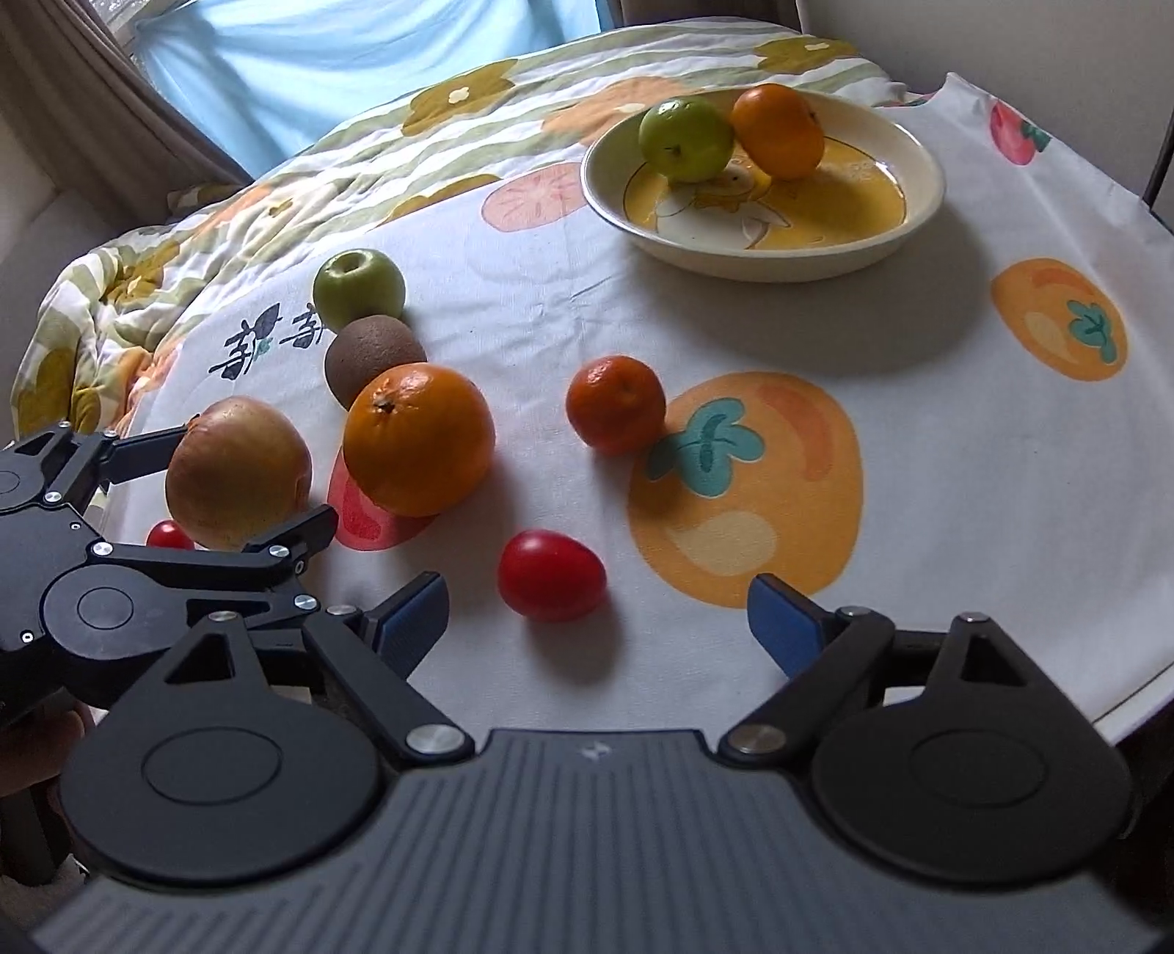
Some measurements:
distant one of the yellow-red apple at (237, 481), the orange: the orange
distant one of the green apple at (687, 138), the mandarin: the green apple
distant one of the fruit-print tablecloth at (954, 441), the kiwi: the kiwi
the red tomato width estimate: 36 mm
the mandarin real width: 37 mm
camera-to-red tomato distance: 171 mm
